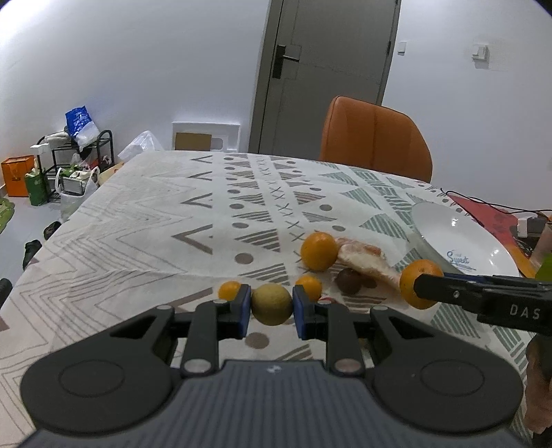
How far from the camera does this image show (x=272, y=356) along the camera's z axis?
17.1cm

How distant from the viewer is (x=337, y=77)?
4.856 feet

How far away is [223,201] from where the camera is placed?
336 millimetres

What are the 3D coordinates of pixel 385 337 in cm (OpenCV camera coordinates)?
(3.6, 3.5, 7.1)

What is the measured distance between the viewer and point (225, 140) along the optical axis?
163.8cm

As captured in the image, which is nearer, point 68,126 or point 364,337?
point 364,337

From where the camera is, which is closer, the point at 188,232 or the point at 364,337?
the point at 364,337

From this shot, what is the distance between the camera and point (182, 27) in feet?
3.836

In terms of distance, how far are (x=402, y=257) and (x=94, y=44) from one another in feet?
6.770

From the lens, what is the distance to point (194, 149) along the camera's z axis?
1609mm

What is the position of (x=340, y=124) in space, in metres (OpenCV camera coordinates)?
(0.203, -0.319, 0.714)

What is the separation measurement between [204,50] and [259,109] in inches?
22.03

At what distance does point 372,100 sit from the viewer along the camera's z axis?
5.207 feet

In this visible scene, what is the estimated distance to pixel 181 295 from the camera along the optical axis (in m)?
0.203

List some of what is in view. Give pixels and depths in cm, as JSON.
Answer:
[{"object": "yellow-green fruit", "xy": [271, 304], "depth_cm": 12.7}]

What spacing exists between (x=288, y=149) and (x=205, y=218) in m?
1.563

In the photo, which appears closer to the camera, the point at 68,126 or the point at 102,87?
the point at 68,126

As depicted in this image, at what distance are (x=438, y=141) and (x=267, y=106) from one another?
1.079 metres
